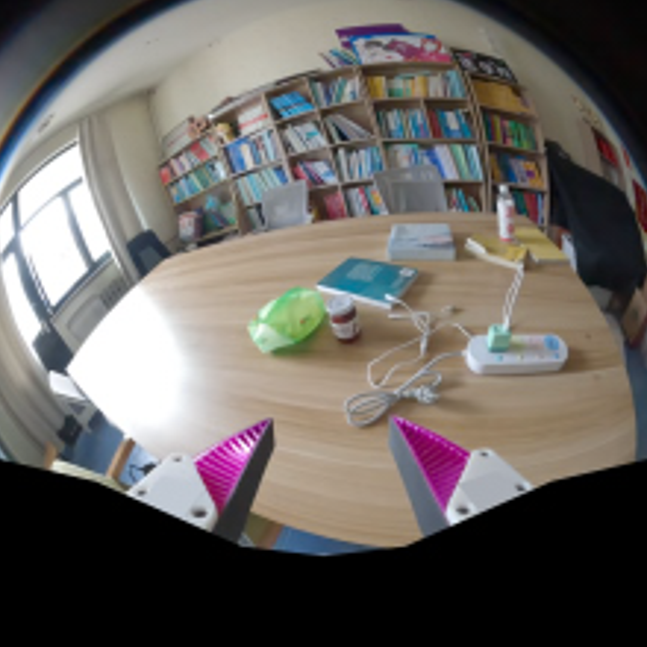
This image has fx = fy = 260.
Query: Under 270 mm from the camera, the teal book at (366,280)?
1. Yes
2. No
Result: 2
Query: Range to the small bottle at (504,216)?
1. 615 mm
2. 393 mm
Result: 1
Query: The surface at (169,295) and the round wooden worktop at (201,342): which is further from the camera?
1. the round wooden worktop at (201,342)
2. the surface at (169,295)
Result: 2
Query: Depth reading at the small dark jar at (345,319)?
1. 275 mm
2. 493 mm
Result: 2
Query: What's the distance from my viewpoint to the white power strip at (519,354)?
1. 768 mm
2. 356 mm
Result: 2
Query: Work out how far the surface at (227,219) is from the camera's viewpoint.
1. 1263 mm
2. 667 mm
3. 2392 mm
Result: 3
Query: Can you tell if the surface at (166,227) is closer to the camera than the surface at (266,204)?
1. Yes
2. No
Result: 2
Query: Is the distance from the camera to the surface at (324,324) greater than the distance to the surface at (351,410)?
1. No
2. Yes
Result: 2
